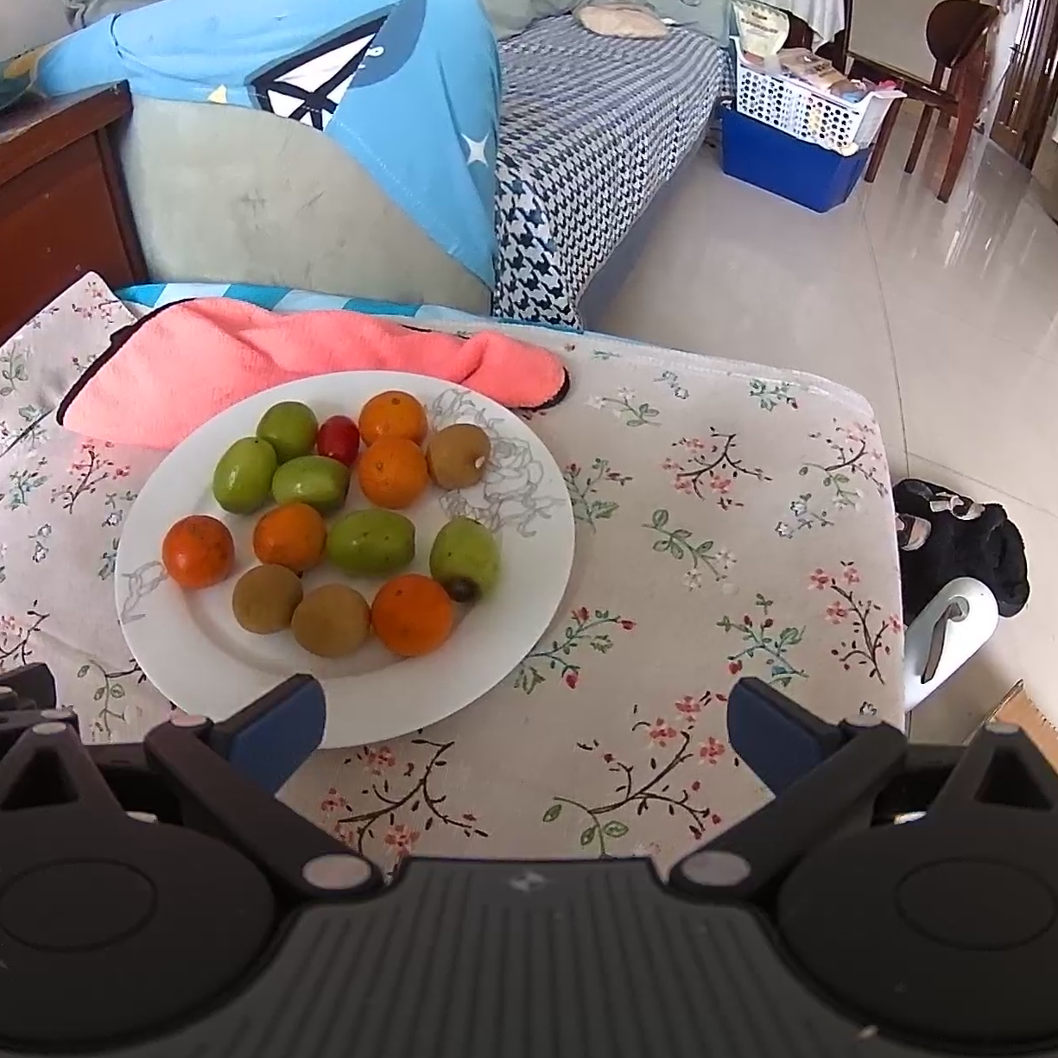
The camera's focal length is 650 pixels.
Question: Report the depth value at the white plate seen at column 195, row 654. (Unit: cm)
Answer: roughly 22.7 cm

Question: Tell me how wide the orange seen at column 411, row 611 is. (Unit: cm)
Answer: roughly 3.0 cm

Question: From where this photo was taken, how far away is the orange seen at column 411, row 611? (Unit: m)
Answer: roughly 0.226 m

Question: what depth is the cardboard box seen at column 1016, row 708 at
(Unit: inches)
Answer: roughly 20.3 in

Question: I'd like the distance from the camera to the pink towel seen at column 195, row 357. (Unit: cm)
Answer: roughly 32.8 cm

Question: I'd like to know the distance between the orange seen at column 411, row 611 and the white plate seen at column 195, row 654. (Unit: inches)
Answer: roughly 3.6 in

